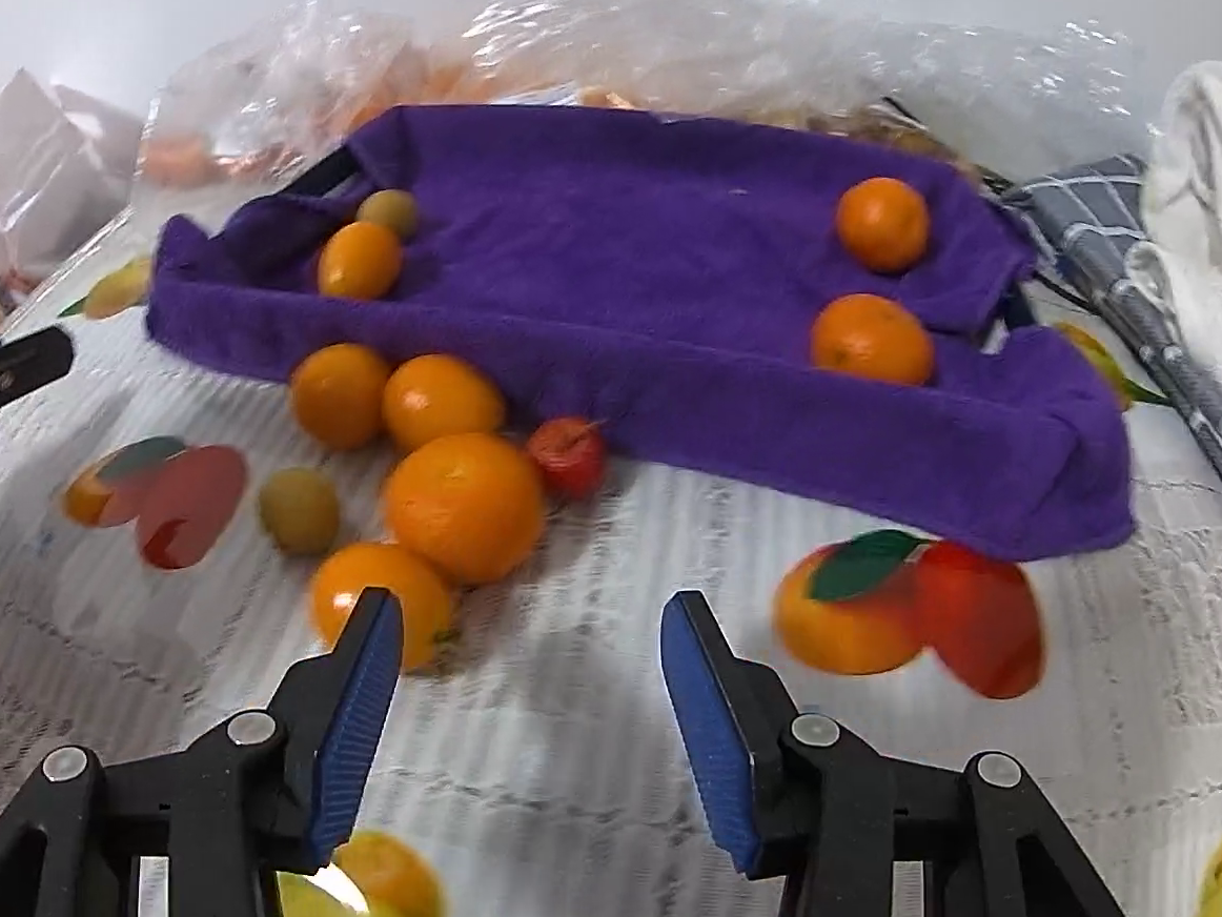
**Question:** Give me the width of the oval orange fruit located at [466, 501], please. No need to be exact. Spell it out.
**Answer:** Thirty-nine millimetres.

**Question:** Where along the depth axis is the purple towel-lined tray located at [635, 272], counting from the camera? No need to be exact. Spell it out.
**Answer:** Two hundred fifty-six millimetres.

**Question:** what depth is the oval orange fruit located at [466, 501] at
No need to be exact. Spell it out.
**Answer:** One hundred fifty-five millimetres.

